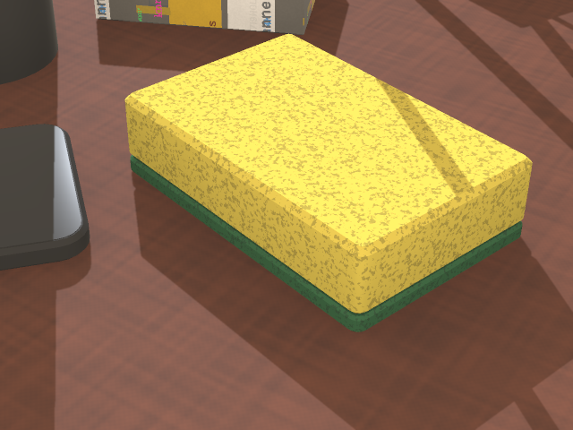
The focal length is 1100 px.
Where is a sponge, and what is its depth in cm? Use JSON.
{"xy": [329, 176], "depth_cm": 32.5}
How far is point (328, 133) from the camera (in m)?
0.344
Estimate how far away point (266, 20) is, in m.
0.465
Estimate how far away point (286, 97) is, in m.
0.363
